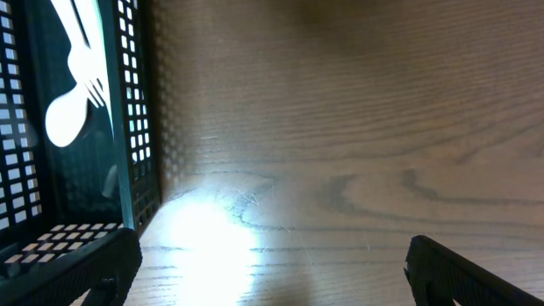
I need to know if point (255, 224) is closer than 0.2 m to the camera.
no
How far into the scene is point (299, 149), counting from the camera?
0.272 m
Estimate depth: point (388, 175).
0.277 m
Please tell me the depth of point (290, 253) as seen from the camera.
0.287 m
